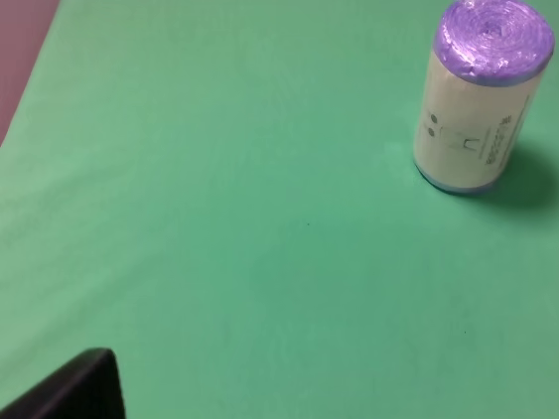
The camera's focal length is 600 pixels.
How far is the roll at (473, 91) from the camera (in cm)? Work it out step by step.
Physical size ≈ 6.2 cm
Endpoints: (427, 72), (526, 113)
Apparent size = √((526 - 427)² + (113 - 72)²) = 107 px
Distance = focal length · physical size / apparent size = 600 · 6.2 / 107 = 34.8 cm
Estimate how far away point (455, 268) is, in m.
0.383
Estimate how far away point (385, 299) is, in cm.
37.3
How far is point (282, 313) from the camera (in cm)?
36.9
